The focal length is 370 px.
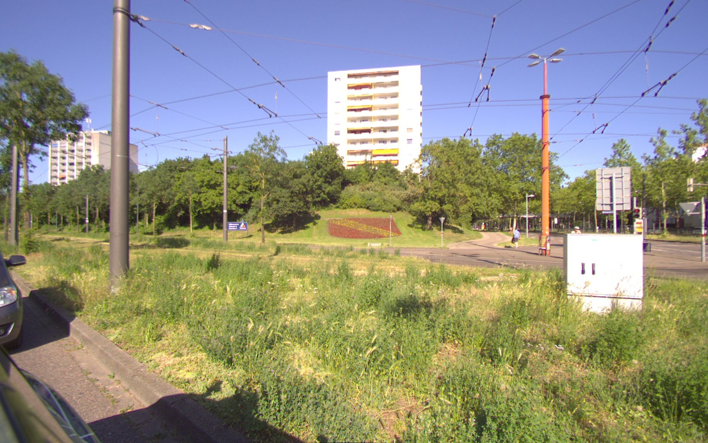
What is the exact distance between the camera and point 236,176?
57009mm

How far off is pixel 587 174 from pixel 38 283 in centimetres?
7857

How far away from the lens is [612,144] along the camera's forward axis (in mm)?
54558

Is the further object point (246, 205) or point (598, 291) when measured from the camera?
point (246, 205)

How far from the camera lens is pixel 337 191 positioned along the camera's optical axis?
53044 millimetres

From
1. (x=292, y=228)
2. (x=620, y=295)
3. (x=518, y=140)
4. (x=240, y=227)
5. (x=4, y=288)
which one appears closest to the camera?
(x=4, y=288)

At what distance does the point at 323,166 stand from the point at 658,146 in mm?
41458

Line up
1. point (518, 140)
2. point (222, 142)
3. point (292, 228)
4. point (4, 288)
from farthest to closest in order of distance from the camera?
point (518, 140) → point (292, 228) → point (222, 142) → point (4, 288)

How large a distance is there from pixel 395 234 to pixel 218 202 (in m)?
25.1

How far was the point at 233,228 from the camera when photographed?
1783 inches

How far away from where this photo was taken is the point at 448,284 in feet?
28.4

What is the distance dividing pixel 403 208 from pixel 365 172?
1033cm

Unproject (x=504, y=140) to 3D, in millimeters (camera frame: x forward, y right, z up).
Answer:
(73031, 31007, 15414)

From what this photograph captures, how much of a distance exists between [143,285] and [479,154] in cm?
7435

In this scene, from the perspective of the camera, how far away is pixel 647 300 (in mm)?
6239

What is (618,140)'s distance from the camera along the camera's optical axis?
178 ft

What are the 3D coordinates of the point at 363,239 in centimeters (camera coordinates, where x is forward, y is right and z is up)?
(4241, 173, -211)

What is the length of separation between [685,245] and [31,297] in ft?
152

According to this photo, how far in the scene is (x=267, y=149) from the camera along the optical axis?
25785 millimetres

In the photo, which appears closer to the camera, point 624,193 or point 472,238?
point 624,193

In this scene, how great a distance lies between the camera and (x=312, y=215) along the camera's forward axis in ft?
155

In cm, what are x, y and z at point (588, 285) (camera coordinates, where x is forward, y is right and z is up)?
(650, 424, -111)

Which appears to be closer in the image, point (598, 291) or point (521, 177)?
point (598, 291)
